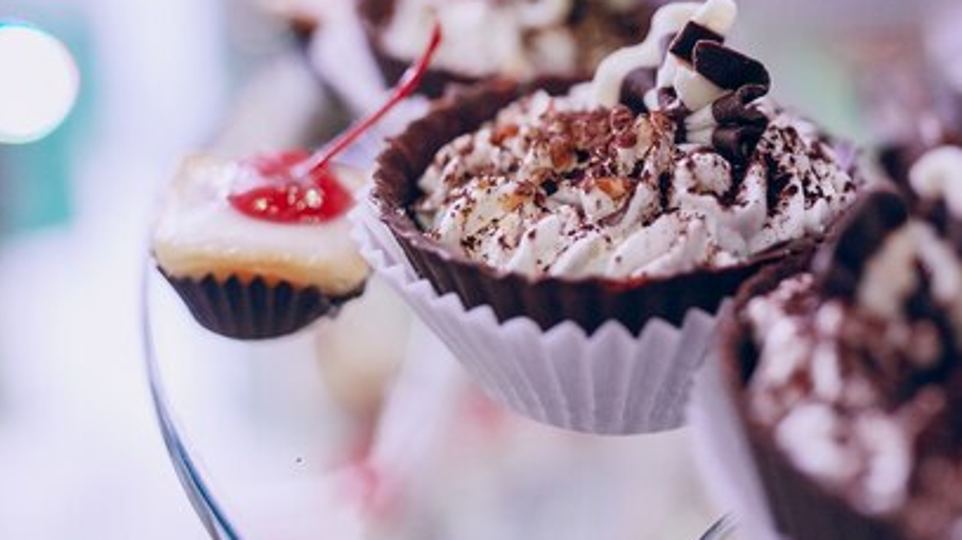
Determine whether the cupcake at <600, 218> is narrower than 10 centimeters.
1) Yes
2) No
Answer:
1)
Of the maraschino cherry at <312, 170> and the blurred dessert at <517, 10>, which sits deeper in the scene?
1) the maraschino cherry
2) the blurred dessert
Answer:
2)
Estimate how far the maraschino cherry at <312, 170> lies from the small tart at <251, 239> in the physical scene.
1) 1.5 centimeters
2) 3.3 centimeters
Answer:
1)
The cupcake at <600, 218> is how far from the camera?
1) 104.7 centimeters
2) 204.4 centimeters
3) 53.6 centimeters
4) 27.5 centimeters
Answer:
4)
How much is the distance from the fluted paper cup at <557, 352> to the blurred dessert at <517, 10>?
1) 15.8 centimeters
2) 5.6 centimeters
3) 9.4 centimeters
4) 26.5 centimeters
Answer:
3)
